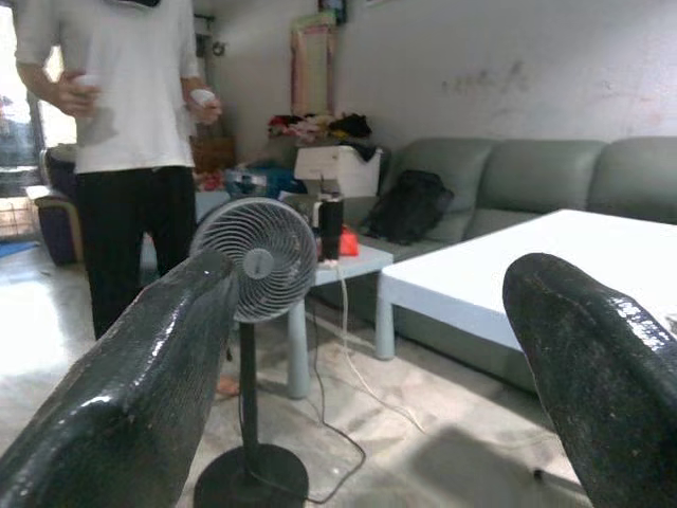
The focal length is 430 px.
distance from camera to point (630,451) ... 6.3 cm.
point (641,241) camera depth ... 80.6 cm.
camera-to-point (221,313) distance ... 8.6 cm.
point (150,137) camera range ... 117.1 cm.
point (219,318) depth (from camera) ... 8.5 cm.
d(point (221,313), point (630,451)) ... 7.2 cm.
point (620,373) or point (224,278) farther away ... Point (224,278).
point (620,373) to point (224,278) dist ... 7.0 cm.
